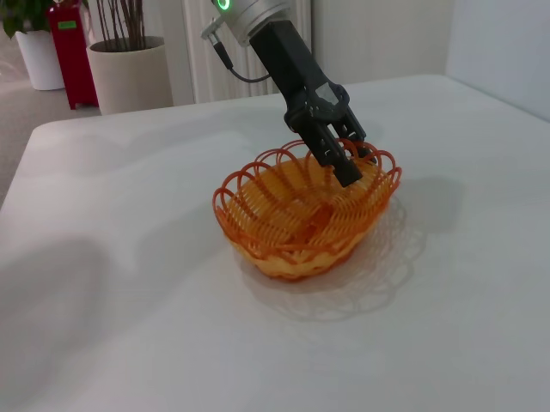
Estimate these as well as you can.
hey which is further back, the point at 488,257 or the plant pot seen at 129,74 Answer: the plant pot seen at 129,74
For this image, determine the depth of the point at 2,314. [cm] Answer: 34.9 centimeters
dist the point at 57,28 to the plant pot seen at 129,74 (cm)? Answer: 104.5 centimeters
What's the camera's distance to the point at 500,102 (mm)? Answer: 667 millimeters
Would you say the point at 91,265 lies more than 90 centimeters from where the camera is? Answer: no
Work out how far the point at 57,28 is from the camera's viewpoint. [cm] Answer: 276.4 centimeters
